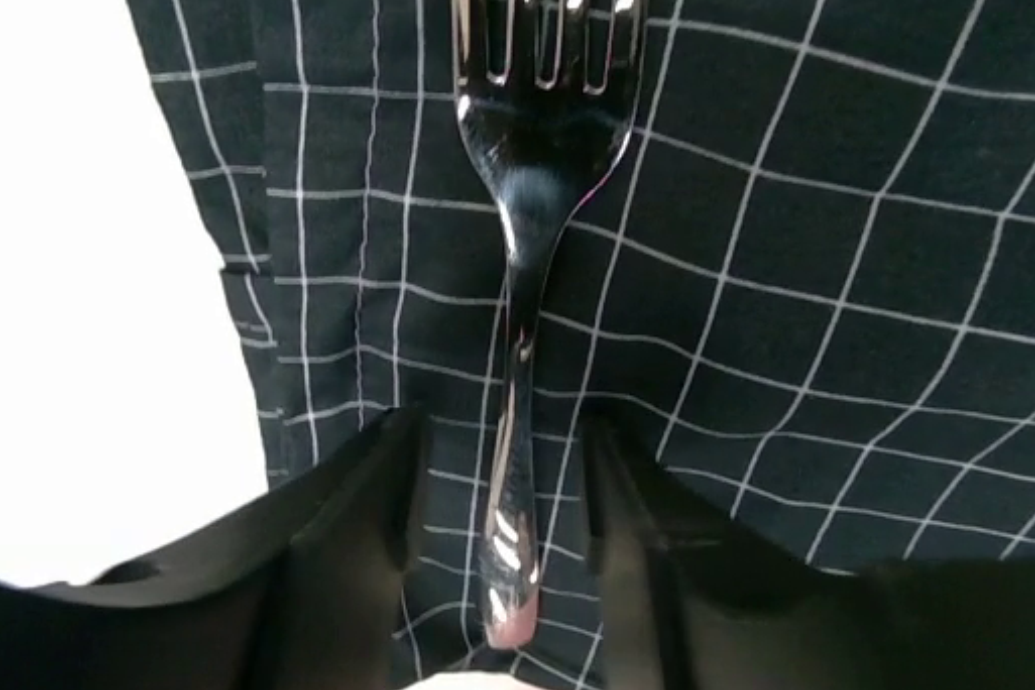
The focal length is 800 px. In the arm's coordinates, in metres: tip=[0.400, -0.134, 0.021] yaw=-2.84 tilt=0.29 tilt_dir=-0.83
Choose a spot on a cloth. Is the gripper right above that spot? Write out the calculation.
Cloth: at (864, 283)
Where the gripper would land: (498, 430)
Offset right in the picture ≈ 0.056 m
Offset up in the picture ≈ 0.041 m
Picture right, in the arm's axes = (cos(yaw), sin(yaw)) = (cos(-2.84), sin(-2.84)) = (-0.955, -0.297)
Picture up, in the arm's axes = (-sin(yaw), cos(yaw)) = (0.297, -0.955)
Move = offset right × picture right + offset up × picture up = 0.056 × (-0.955, -0.297) + 0.041 × (0.297, -0.955) = (-0.041, -0.056) m
Target = tip + move = (0.400, -0.134) + (-0.041, -0.056) = (0.359, -0.190) m
Length of the move = √((-0.041)² + (-0.056)²) = 0.069 m
Lined up (within 0.02 m)? 0.069 ≥ 0.02, so no
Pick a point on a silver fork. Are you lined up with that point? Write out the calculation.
Silver fork: at (545, 138)
Where the gripper would land: (498, 430)
Offset right in the picture ≈ 0.008 m
Offset up in the picture ≈ 0.059 m
Picture right, in the arm's axes = (cos(yaw), sin(yaw)) = (cos(-2.84), sin(-2.84)) = (-0.955, -0.297)
Picture up, in the arm's axes = (-sin(yaw), cos(yaw)) = (0.297, -0.955)
Move = offset right × picture right + offset up × picture up = 0.008 × (-0.955, -0.297) + 0.059 × (0.297, -0.955) = (0.010, -0.059) m
Target = tip + move = (0.400, -0.134) + (0.010, -0.059) = (0.410, -0.193) m
Length of the move = √(0.010² + (-0.059)²) = 0.060 m
Lined up (within 0.02 m)? 0.060 ≥ 0.02, so no
